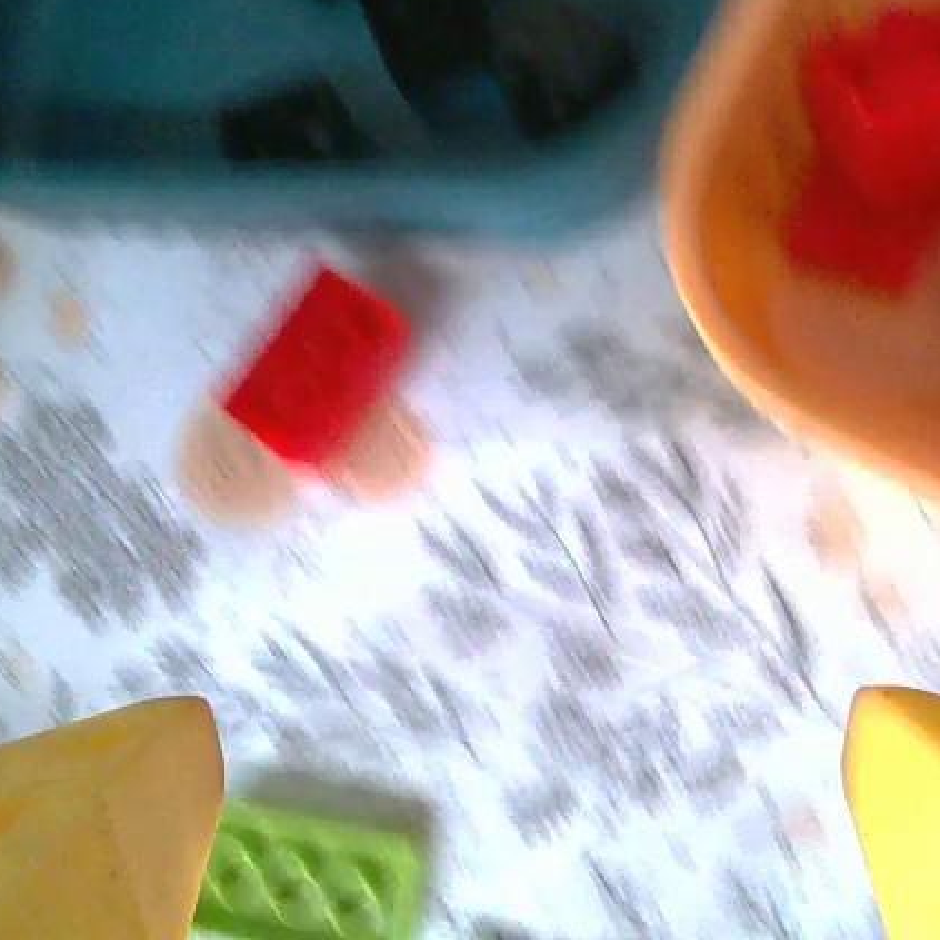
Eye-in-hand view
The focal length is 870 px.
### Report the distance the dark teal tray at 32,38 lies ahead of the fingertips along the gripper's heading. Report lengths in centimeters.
24.3 cm.

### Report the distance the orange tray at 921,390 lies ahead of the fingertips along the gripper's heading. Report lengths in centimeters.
11.8 cm.

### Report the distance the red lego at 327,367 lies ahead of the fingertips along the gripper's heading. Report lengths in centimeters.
13.6 cm.

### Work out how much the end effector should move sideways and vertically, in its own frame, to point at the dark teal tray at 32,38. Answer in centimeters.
Move 16.4 cm left and 6.2 cm up.

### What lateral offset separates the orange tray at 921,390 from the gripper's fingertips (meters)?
From here, 0.094 m right.

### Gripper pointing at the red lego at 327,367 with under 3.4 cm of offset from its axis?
no

